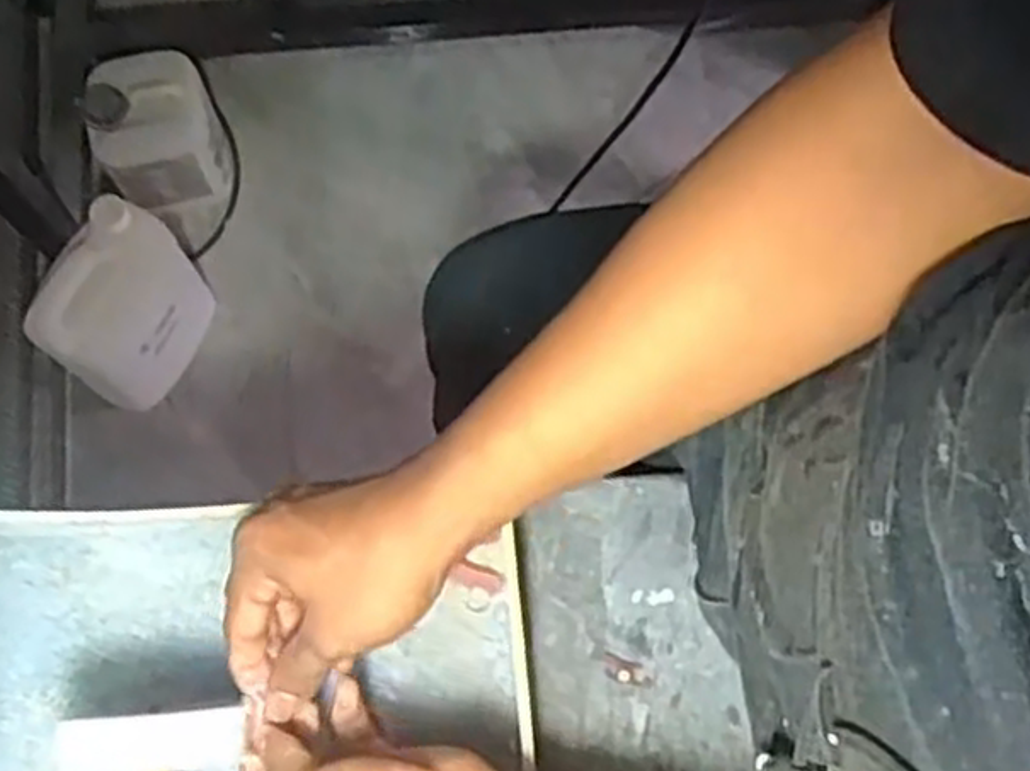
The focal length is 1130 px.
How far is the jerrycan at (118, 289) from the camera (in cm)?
127.3
